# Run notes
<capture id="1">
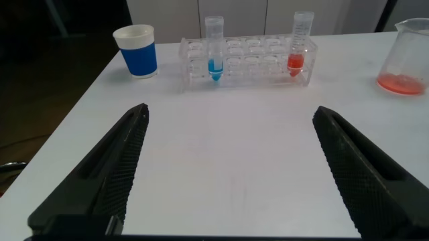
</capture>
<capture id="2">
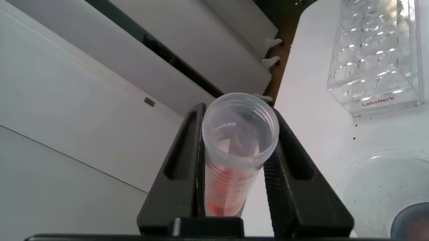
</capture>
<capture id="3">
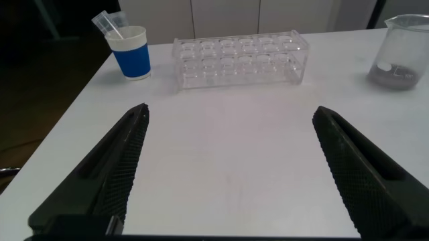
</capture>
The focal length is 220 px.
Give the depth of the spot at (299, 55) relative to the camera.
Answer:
38.4cm, roughly.
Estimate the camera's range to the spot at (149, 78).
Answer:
It's roughly 46.6cm from the lens.
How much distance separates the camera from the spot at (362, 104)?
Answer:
35.2cm.
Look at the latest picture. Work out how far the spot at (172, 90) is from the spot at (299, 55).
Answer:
24.1cm or so.
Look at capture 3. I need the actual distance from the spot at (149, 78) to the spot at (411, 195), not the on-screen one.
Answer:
45.8cm
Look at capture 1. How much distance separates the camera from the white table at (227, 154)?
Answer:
Looks like 29.2cm.
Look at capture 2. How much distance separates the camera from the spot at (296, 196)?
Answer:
Close to 7.2cm.
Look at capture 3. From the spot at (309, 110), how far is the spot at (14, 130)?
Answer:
Looks like 201.4cm.
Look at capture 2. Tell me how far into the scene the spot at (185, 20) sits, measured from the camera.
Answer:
152.4cm, roughly.
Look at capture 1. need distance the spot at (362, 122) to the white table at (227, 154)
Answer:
roughly 21.3cm
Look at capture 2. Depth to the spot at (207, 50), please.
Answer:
Depth: 161.6cm.
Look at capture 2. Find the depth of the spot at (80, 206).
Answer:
About 91.8cm.
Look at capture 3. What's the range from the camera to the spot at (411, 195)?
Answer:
The depth is 6.6cm.
